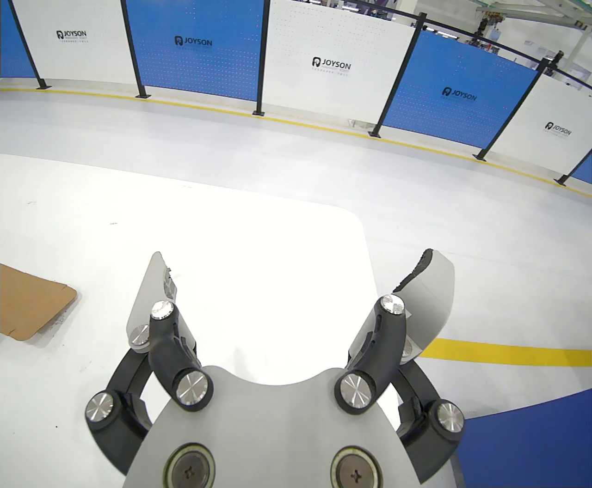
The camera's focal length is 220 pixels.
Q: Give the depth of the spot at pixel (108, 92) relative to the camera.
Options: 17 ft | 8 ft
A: 8 ft
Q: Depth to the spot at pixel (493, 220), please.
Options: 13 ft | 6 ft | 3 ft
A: 6 ft
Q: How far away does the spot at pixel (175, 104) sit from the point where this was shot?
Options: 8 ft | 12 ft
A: 8 ft
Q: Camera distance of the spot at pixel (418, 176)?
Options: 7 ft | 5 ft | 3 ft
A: 7 ft
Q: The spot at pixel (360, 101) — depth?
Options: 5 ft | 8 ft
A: 8 ft
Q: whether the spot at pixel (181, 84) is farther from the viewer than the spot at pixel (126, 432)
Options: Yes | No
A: Yes
